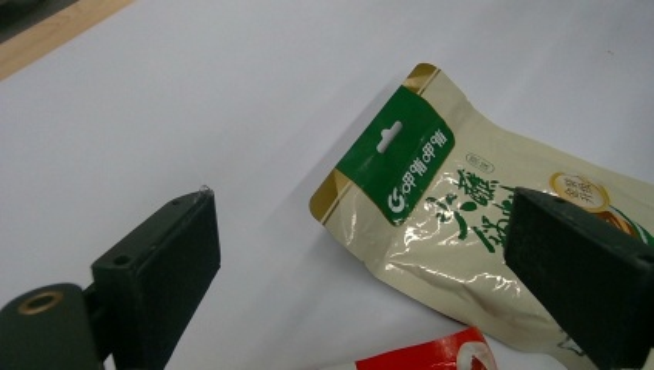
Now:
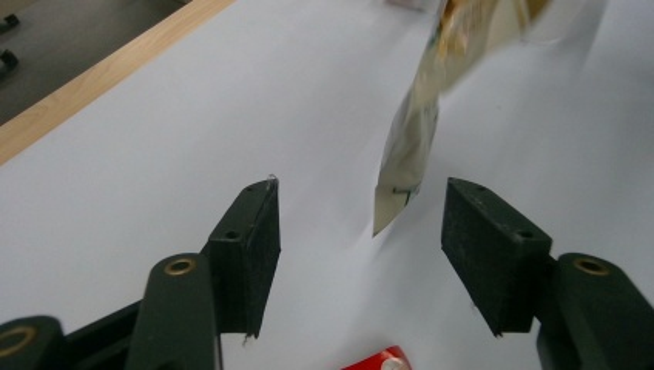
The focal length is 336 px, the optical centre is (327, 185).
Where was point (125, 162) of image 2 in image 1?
[152, 80]
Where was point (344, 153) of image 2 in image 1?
hidden
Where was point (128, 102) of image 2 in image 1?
[159, 15]
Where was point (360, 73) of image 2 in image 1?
[433, 0]
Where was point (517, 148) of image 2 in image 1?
[635, 102]
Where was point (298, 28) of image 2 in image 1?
out of view
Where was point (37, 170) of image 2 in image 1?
[54, 81]
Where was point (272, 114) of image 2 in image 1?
[325, 39]
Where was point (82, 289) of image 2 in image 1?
[96, 216]
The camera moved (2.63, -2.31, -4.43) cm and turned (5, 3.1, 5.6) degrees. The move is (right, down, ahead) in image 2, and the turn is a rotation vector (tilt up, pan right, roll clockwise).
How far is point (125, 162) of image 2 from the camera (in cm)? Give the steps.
In image 1: (152, 80)
Lens distortion: small
Without the rotation = (152, 80) rotated by (-5, -3.1, -5.6) degrees = (124, 127)
Disparity in y = 127 - 162 = -35 px
Pixels from centre = 127 - 185 = -58 px
Depth = (focal length * move down - pixels from centre * move ahead) / disparity = (336 * (-2.31) - (-58) * (-4.43)) / (-35) = (-776.16 - 256.94) / (-35) = -1033.1 / (-35) = 29.5 cm
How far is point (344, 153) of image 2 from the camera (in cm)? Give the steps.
In image 1: hidden, so can't triangulate
Estimated depth: about 28.6 cm
